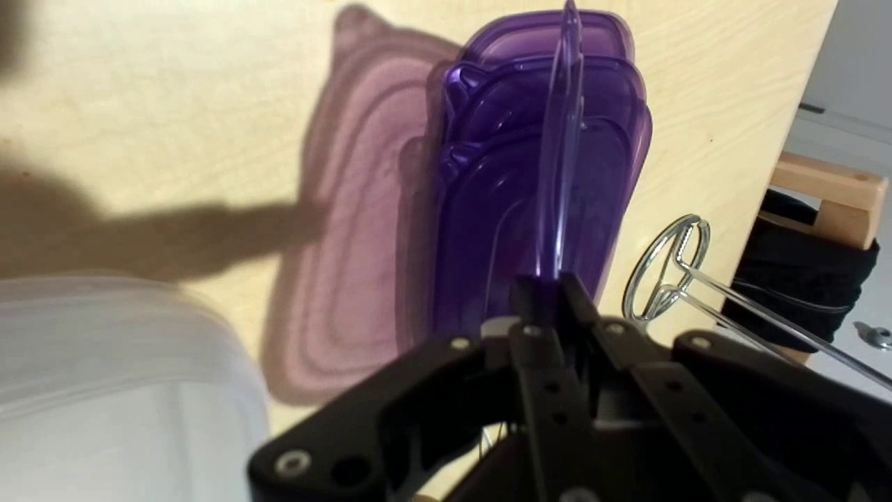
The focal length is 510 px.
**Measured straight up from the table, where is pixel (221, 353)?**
It's 8.2 centimeters up.

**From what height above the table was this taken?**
The camera is at 22.1 centimeters.

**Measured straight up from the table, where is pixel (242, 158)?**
Its height is 0.0 centimeters.

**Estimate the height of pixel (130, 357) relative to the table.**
Its height is 8.4 centimeters.

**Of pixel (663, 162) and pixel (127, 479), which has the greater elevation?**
It's pixel (127, 479).

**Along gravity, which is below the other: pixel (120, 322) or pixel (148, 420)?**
It's pixel (148, 420).

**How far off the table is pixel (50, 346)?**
It's 7.8 centimeters up.

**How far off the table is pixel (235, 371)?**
It's 8.6 centimeters up.

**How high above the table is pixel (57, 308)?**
It's 6.3 centimeters up.

